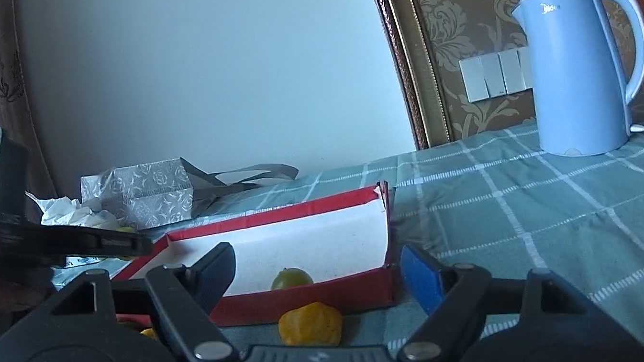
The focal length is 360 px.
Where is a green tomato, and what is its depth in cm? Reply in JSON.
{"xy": [292, 277], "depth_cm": 27.1}
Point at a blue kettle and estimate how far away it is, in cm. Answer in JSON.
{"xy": [582, 91], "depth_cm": 35.7}
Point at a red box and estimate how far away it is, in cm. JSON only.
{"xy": [337, 238], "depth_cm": 38.0}
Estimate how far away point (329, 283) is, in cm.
23.8
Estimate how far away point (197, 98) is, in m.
0.880
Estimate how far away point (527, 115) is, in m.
0.653
